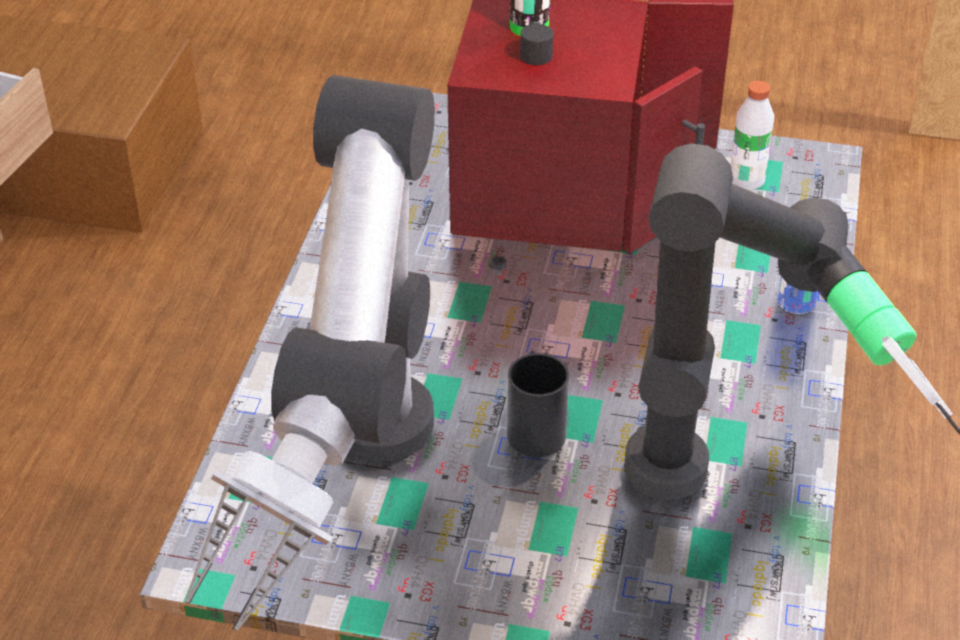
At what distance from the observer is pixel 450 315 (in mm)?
2225

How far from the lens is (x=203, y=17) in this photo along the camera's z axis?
12.933 ft

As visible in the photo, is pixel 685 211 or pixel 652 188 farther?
pixel 652 188

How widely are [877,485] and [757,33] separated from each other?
56.41 inches

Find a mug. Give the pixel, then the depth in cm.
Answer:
(533, 412), 197.8 cm

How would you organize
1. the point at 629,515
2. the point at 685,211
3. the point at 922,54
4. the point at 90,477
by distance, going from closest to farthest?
1. the point at 685,211
2. the point at 629,515
3. the point at 90,477
4. the point at 922,54

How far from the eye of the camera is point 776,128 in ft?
11.828

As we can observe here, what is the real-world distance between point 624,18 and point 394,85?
61.6cm

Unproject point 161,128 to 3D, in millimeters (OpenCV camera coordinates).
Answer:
(-658, -396, 3359)

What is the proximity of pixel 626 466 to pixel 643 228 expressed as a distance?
17.40 inches

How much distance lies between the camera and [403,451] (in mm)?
2020

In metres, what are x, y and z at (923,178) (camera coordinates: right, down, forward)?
(0.948, -0.302, 3.472)

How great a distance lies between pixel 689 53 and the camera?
2.383 metres

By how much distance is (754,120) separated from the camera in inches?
92.38

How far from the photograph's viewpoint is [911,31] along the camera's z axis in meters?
3.891

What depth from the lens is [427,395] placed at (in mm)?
2063

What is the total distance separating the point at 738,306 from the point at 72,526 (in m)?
1.235

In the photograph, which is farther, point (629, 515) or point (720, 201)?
point (629, 515)
